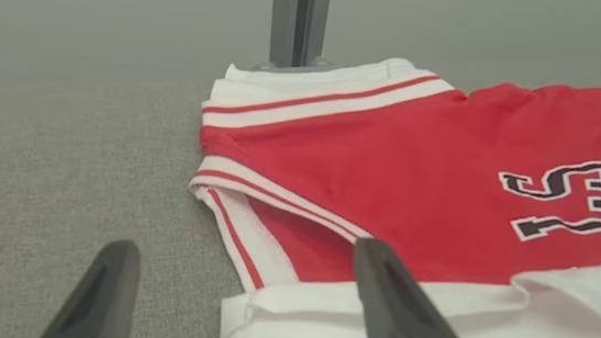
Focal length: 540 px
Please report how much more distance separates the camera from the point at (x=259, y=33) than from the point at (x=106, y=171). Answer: 41.1 cm more distance.
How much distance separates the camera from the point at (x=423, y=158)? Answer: 27.4 cm or so.
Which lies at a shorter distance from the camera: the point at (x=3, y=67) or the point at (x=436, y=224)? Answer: The point at (x=436, y=224) is closer.
